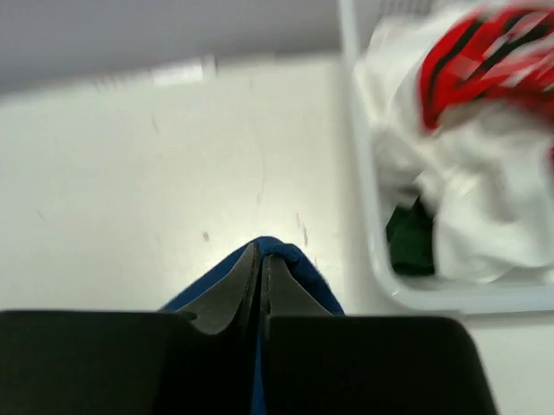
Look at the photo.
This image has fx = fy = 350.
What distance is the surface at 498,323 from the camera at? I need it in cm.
The depth is 34.8 centimeters.
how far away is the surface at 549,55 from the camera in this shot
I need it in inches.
Its depth is about 9.5 inches.
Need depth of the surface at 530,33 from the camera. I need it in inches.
9.8 inches, roughly.
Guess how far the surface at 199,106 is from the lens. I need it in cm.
Depth: 45.1 centimeters.
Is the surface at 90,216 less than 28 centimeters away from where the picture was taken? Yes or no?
no
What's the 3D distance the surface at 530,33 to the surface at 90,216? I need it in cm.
Estimated: 45.6 centimeters.
